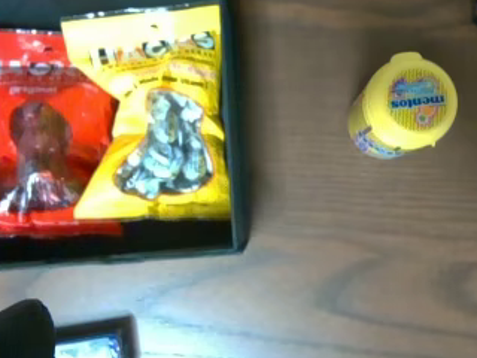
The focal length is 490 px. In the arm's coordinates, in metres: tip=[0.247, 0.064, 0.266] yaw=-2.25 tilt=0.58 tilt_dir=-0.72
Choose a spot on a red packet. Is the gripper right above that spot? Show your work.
Red packet: at (43, 108)
Spot straight below the gripper: (275, 258)
Offset right in the image ≈ -0.156 m
Offset up in the image ≈ 0.100 m
Image right, in the arm's axes = (cos(yaw), sin(yaw)) = (cos(-2.25), sin(-2.25)) = (-0.628, -0.778)
Image up, in the arm's axes = (-sin(yaw), cos(yaw)) = (0.778, -0.628)
Move = offset right × image right + offset up × image up = -0.156 × (-0.628, -0.778) + 0.100 × (0.778, -0.628) = (0.176, 0.059) m
Target = tip + move = (0.247, 0.064) + (0.176, 0.059) = (0.423, 0.123) m
Length of the move = √(0.176² + 0.059²) = 0.186 m
Lined up (within 0.02 m)? 0.186 ≥ 0.02, so no
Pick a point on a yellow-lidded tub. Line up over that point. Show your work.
Yellow-lidded tub: at (401, 115)
Spot straight below the gripper: (275, 258)
Offset right in the image ≈ 0.074 m
Offset up in the image ≈ 0.090 m
Image right, in the arm's axes = (cos(yaw), sin(yaw)) = (cos(-2.25), sin(-2.25)) = (-0.628, -0.778)
Image up, in the arm's axes = (-sin(yaw), cos(yaw)) = (0.778, -0.628)
Move = offset right × image right + offset up × image up = 0.074 × (-0.628, -0.778) + 0.090 × (0.778, -0.628) = (0.024, -0.114) m
Target = tip + move = (0.247, 0.064) + (0.024, -0.114) = (0.271, -0.050) m
Length of the move = √(0.024² + (-0.114)²) = 0.116 m
Already lined up (within 0.02 m)? 0.116 ≥ 0.02, so no
